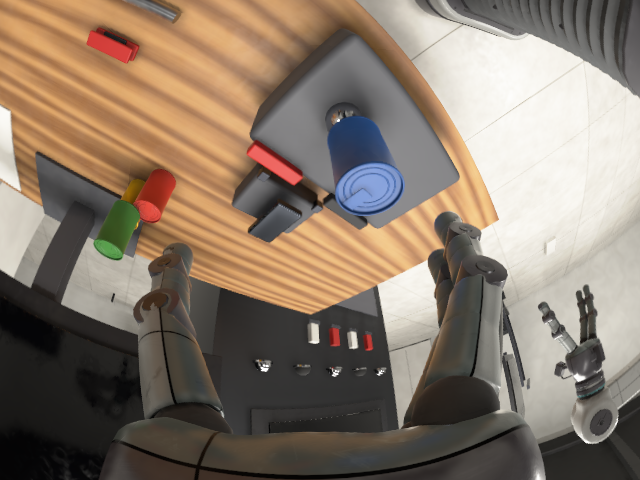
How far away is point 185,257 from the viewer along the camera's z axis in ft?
0.380

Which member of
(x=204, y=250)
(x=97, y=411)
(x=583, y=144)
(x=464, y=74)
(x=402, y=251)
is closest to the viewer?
(x=97, y=411)

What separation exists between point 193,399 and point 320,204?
42.3cm

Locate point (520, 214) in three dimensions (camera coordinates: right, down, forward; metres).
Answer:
(1.828, -0.232, 1.734)

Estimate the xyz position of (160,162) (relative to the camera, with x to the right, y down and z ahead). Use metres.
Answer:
(-0.306, -0.149, 0.392)

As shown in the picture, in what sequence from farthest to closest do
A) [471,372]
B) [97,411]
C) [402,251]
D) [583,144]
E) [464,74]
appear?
[583,144]
[464,74]
[402,251]
[97,411]
[471,372]

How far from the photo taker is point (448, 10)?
1.589 ft

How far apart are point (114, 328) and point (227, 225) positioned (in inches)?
13.96

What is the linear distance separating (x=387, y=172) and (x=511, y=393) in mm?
3140

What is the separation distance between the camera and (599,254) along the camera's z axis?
107.72 inches

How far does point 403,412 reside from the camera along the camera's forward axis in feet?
15.612

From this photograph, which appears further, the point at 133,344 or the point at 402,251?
the point at 402,251

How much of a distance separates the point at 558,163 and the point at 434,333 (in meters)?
4.642

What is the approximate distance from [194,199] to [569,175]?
264.1 centimetres

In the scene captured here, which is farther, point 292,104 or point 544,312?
point 544,312

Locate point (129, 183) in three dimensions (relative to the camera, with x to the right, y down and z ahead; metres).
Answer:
(-0.413, -0.122, 0.416)

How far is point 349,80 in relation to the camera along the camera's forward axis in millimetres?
227

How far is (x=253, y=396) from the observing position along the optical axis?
2.793 ft

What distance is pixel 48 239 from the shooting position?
1569mm

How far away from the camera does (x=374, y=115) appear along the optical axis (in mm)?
263

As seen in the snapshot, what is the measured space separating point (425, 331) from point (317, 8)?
5.403 meters

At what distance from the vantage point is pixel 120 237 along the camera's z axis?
31.6 centimetres

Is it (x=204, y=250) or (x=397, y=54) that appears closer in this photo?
(x=397, y=54)
